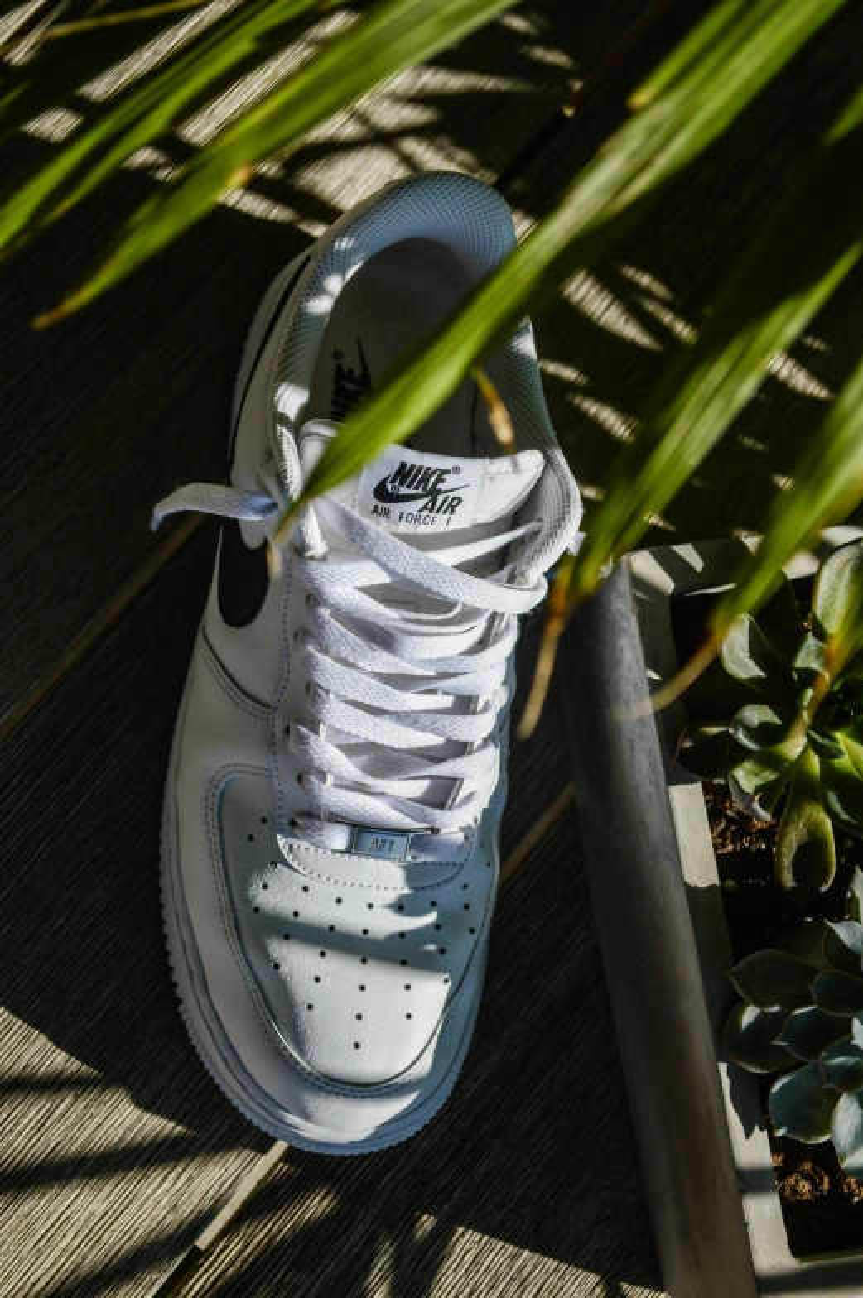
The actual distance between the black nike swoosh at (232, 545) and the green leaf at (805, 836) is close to 20.1 cm.
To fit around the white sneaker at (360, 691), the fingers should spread 9.8 cm.
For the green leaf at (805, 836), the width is 1.6 cm.
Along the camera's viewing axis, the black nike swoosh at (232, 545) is 54.2 cm out.
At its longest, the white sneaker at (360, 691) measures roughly 30.3 cm.
